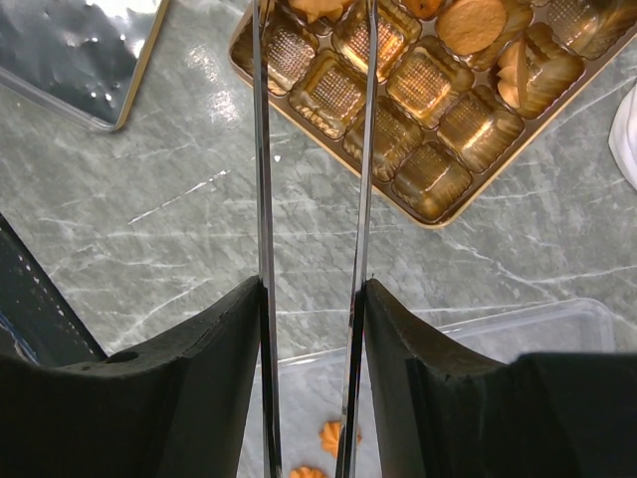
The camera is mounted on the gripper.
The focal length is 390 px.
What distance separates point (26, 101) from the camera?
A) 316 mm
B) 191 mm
A)
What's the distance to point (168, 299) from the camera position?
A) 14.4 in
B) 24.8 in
A)
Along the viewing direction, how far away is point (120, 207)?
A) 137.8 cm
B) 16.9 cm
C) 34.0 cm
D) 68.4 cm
C)
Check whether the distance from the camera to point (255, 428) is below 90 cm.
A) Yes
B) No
A)
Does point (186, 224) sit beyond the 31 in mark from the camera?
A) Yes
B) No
B)
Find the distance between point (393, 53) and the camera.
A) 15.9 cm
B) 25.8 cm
B)
